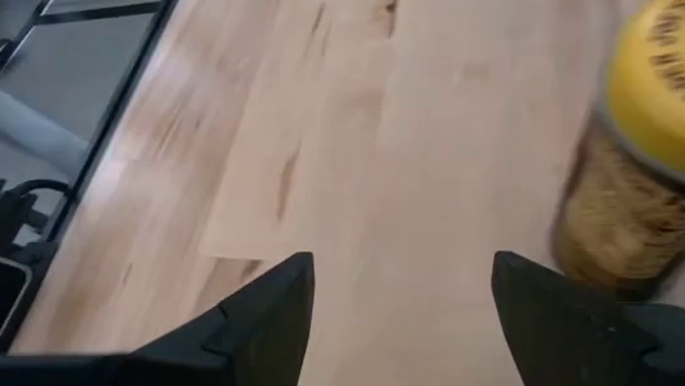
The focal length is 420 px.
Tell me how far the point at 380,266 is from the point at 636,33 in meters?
0.133

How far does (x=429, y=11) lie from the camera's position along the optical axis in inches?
10.24

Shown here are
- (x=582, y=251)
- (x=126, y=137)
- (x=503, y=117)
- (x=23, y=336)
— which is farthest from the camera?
(x=126, y=137)

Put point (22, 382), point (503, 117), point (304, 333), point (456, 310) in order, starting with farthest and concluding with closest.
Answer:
point (503, 117)
point (456, 310)
point (304, 333)
point (22, 382)

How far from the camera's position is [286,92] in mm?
261

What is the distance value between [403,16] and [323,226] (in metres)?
0.146

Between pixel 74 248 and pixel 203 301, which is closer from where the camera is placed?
pixel 203 301

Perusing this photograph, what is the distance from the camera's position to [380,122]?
0.230 metres

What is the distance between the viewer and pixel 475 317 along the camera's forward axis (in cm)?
16.8

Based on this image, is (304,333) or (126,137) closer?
(304,333)

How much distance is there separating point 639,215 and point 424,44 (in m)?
0.172

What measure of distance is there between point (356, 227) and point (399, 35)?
0.127 metres

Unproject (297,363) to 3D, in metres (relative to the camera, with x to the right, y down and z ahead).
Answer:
(-0.009, 0.036, 0.088)

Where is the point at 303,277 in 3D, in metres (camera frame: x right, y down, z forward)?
(-0.008, 0.018, 0.090)

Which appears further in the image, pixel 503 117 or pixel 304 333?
pixel 503 117

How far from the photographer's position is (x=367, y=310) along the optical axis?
183mm

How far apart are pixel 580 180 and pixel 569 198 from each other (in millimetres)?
16

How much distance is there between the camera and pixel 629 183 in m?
0.099

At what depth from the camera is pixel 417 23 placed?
0.845ft

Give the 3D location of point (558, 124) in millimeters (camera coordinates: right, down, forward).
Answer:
(104, -33, 197)

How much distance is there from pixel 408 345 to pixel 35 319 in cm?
20.3

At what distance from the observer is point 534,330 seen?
84 millimetres

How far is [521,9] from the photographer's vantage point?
0.783ft
